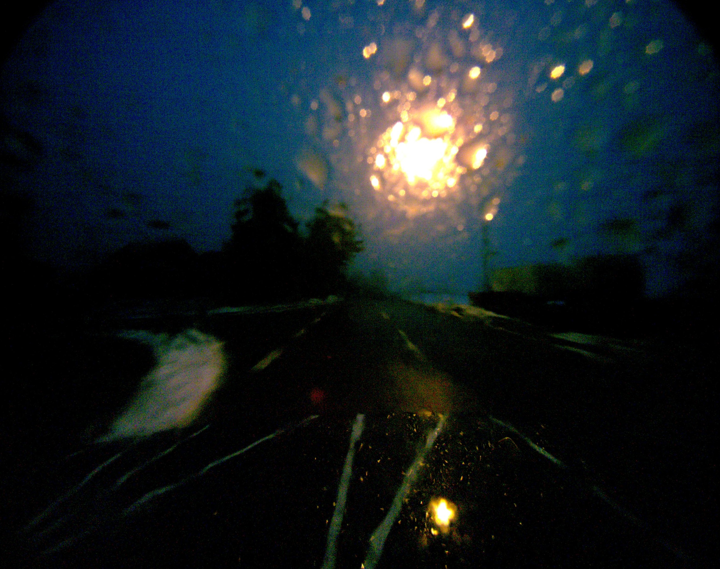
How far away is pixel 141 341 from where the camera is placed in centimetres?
827

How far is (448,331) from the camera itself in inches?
332

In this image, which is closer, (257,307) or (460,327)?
(460,327)

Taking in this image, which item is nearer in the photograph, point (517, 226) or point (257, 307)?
point (517, 226)

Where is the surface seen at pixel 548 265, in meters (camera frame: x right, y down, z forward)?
(10.54, -1.21, 14.25)

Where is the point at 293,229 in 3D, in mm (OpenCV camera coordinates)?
(-7452, -6315, 27620)

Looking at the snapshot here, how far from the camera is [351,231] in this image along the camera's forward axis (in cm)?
4538

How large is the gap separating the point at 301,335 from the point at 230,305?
15362mm

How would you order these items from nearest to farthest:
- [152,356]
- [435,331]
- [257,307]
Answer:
1. [152,356]
2. [435,331]
3. [257,307]

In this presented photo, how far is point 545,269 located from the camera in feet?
46.6

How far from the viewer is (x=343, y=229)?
42000 mm

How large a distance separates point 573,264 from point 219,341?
17.5m

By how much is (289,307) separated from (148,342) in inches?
543

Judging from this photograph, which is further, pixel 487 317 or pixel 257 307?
pixel 257 307

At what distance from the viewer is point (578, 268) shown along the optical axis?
1349 centimetres

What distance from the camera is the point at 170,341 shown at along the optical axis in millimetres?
7513

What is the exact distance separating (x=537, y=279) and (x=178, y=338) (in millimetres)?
16968

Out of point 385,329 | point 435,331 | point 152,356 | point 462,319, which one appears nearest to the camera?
point 152,356

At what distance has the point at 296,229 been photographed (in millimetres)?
27277

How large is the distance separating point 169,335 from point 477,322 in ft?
40.1

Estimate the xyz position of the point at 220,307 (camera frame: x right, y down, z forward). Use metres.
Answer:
(-11.37, 1.59, 20.34)

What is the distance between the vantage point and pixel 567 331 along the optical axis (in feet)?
37.7

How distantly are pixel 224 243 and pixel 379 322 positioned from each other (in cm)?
2213
